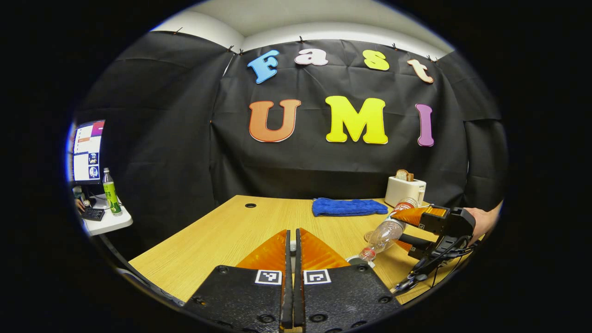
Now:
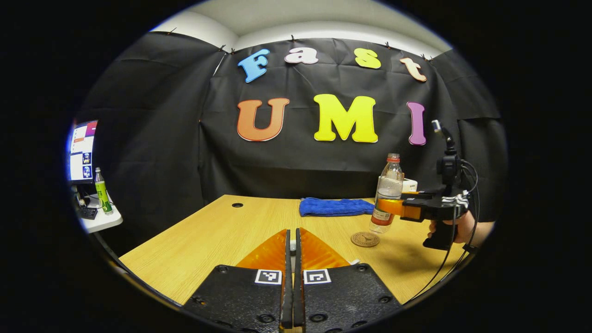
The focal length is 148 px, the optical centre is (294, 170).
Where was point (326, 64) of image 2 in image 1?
[336, 65]
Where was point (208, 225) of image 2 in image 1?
[223, 226]
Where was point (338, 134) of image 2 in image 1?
[350, 135]
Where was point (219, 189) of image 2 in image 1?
[231, 190]
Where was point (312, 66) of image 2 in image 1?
[323, 68]
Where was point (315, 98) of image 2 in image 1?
[327, 99]
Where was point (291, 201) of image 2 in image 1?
[304, 202]
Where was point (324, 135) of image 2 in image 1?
[336, 136]
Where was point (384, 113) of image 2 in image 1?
[393, 115]
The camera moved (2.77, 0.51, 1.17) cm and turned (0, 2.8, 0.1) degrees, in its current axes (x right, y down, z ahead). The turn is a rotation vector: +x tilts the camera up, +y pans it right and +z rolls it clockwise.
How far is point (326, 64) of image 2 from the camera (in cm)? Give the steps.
Match in image 1: (336, 65)
Lens distortion: too large to triangulate
Depth ≈ 69.0 cm
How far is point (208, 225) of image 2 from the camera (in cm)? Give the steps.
Match in image 1: (223, 226)
Lens distortion: too large to triangulate
Depth ≈ 40.8 cm
